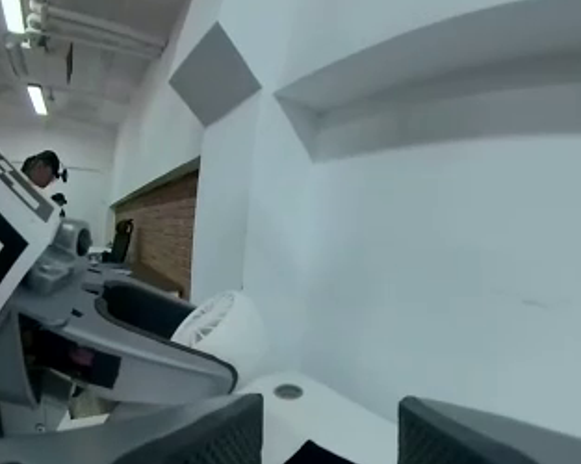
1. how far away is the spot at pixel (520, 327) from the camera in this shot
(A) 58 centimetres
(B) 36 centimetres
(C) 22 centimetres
B
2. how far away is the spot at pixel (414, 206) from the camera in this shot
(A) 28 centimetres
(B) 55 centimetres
B
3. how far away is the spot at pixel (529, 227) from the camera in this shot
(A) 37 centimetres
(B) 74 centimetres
A
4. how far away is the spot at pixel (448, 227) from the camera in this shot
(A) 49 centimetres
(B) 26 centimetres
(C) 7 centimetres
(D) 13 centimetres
A
